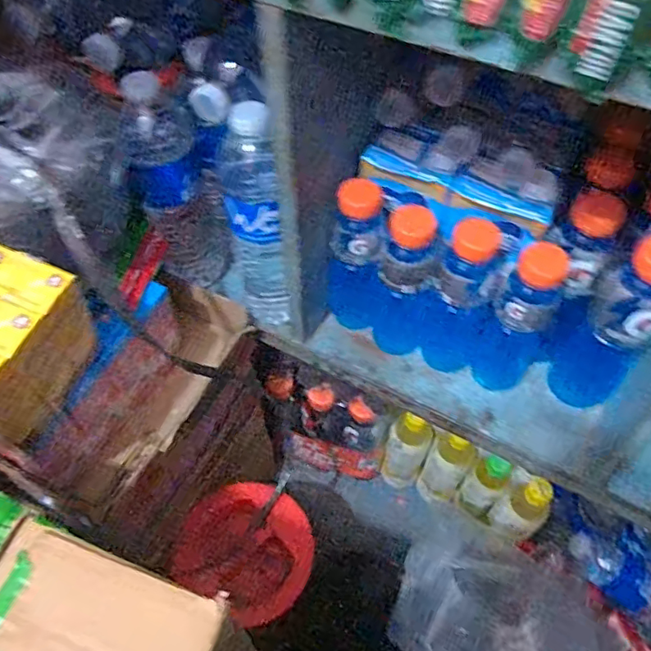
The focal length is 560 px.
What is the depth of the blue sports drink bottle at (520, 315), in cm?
54.1
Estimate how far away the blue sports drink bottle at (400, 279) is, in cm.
56.8
